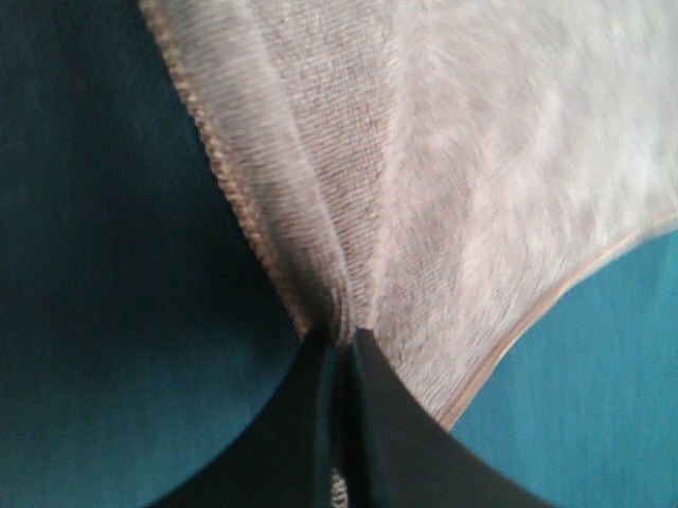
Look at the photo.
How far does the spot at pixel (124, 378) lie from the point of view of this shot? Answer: 4.4 in
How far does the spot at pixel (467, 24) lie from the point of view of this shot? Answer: 6.1 in
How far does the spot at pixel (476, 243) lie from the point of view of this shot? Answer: 6.8 in
